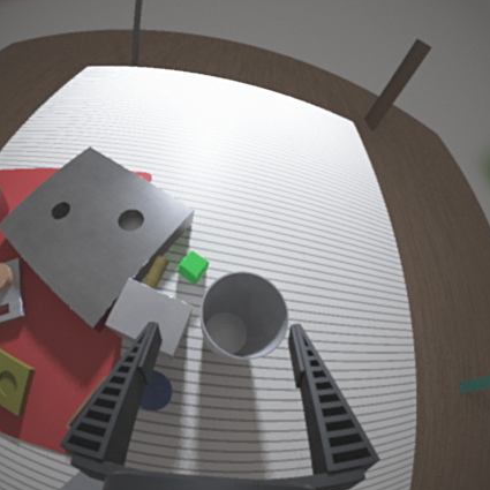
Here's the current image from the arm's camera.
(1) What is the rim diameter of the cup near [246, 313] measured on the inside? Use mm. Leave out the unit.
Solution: 69
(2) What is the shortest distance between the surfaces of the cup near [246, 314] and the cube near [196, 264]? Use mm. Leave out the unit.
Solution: 36
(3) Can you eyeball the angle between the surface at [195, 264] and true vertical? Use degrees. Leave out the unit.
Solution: 90
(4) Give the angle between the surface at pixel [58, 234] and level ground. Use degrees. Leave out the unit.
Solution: 0
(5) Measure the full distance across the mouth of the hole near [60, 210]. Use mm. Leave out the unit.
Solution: 27
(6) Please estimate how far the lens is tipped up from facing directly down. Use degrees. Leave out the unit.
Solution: 34
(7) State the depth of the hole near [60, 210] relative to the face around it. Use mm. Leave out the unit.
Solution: 24
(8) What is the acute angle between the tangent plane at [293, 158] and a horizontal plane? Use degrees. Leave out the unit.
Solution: 0
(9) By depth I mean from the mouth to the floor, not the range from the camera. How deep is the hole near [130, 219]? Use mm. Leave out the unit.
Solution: 13
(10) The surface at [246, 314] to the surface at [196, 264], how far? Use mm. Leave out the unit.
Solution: 75
